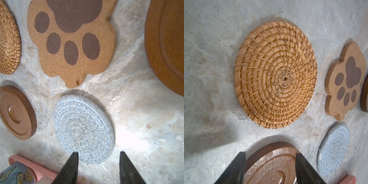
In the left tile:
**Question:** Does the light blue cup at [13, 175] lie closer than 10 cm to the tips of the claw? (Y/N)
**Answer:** N.

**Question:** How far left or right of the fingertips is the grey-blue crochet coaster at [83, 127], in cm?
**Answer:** 1.7 cm left.

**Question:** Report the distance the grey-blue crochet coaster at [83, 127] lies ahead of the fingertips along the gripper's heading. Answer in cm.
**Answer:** 5.3 cm.

